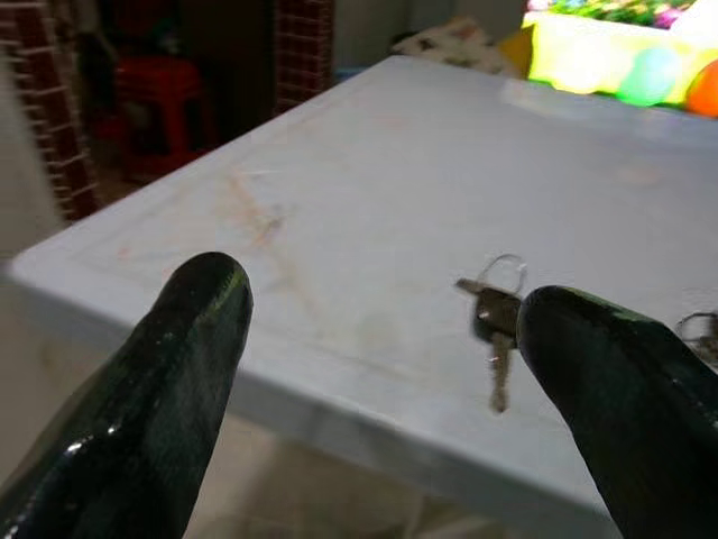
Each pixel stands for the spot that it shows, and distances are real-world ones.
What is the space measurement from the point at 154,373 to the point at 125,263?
9.42 inches

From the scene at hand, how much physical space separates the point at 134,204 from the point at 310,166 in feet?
0.491

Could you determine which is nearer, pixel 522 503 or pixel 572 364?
pixel 572 364

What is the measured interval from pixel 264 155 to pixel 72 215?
425 mm

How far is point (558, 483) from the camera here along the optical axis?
7.33 inches

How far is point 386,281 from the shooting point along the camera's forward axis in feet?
0.925

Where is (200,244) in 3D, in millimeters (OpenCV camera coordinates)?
(-103, -15, 296)

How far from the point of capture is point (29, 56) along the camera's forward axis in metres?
0.566

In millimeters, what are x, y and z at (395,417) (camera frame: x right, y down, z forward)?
(16, 67, 204)

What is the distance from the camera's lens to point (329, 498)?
0.848 m

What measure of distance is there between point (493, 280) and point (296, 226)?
0.460 ft

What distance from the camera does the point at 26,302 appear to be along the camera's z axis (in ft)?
0.871

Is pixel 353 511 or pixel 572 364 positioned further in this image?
pixel 353 511

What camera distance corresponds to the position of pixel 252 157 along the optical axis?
0.409 m

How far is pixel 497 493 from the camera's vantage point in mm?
199

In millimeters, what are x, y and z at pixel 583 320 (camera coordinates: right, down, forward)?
(41, 10, 82)

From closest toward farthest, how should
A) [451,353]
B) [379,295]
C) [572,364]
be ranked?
[572,364] < [451,353] < [379,295]

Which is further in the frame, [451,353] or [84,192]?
[84,192]

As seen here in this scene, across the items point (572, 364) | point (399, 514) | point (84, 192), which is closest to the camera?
point (572, 364)

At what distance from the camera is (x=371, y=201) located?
367 mm

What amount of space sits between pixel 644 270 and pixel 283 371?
10.54 inches

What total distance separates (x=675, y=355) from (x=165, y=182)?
0.361 m

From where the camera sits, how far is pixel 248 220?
1.064 feet
